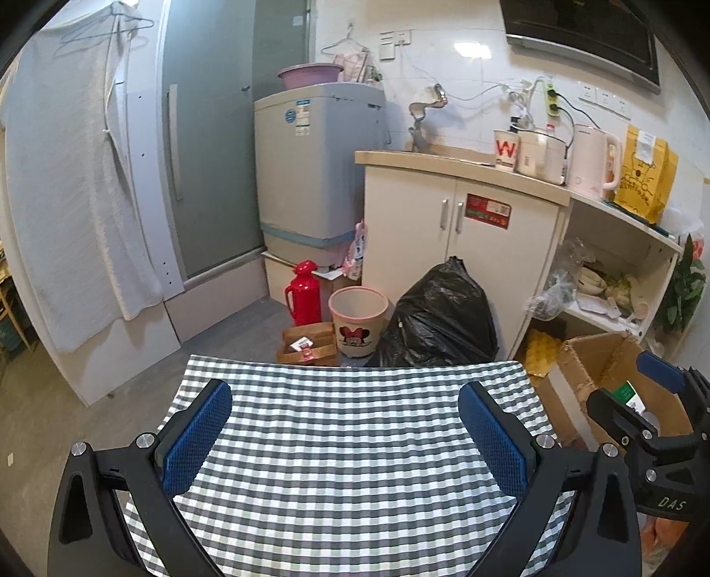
What distance is there between pixel [204, 354] and pixel [388, 121] (centimeters)? Format: JSON

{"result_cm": 144.6}

What distance is there between pixel [279, 391] and pixel [197, 258] (centimeters)? Format: JSON

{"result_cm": 103.4}

What distance is there between pixel [425, 501] and pixel [234, 297] (centimeters)? Format: JSON

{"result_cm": 135.3}

Which one's nearer, pixel [279, 391] or pixel [388, 121]? Format: JSON

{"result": "pixel [279, 391]"}

